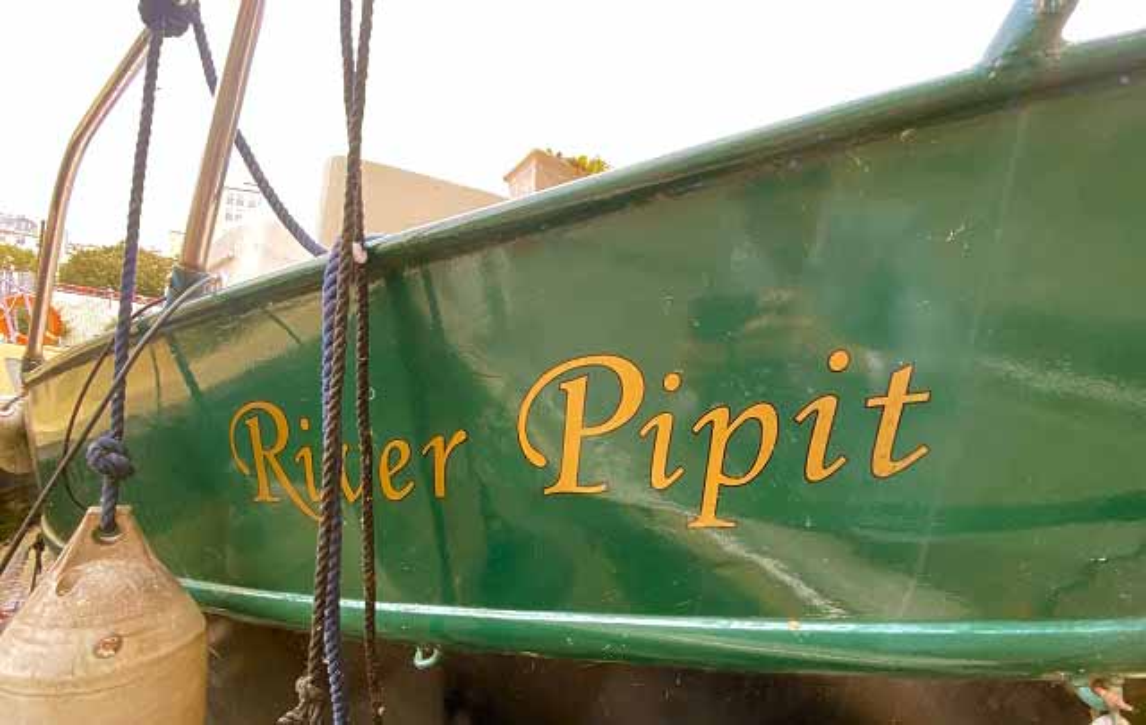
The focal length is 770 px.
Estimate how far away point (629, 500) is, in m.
0.78
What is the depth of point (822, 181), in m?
0.71
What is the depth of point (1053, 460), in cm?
67.9
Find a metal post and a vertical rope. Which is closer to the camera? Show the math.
Metal post: at (63, 192), depth ~ 137.2 cm
Vertical rope: at (113, 439), depth ~ 87.8 cm
Comparison: 87.8 < 137.2
Closer to the camera: vertical rope
